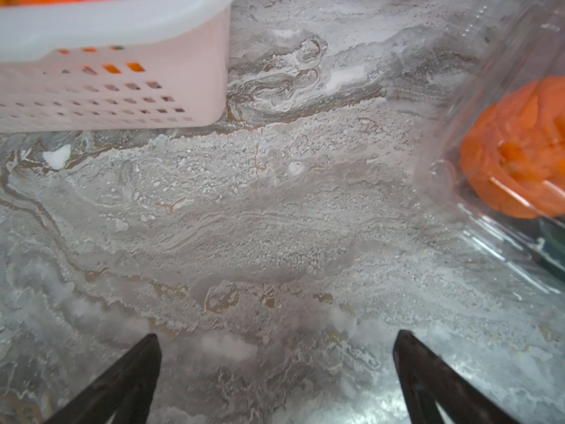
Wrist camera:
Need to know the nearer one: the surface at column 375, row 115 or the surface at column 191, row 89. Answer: surface at column 191, row 89
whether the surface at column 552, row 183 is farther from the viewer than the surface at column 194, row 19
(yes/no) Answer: yes
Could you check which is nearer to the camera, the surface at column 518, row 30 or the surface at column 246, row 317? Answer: surface at column 246, row 317
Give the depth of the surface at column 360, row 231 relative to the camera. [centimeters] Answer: 15.6
